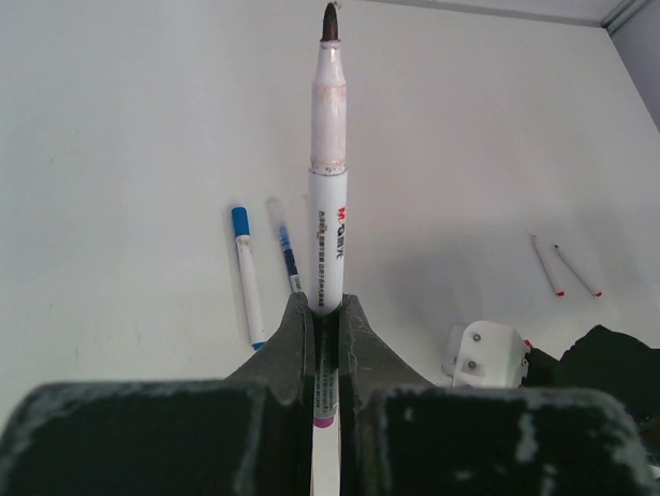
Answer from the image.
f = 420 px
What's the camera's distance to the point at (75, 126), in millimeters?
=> about 419 mm
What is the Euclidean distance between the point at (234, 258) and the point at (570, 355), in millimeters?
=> about 300 mm
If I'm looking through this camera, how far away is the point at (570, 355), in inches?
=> about 9.9 in
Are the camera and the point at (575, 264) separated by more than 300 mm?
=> yes
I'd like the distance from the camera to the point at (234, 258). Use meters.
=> about 0.419 m
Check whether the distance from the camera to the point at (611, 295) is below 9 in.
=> no
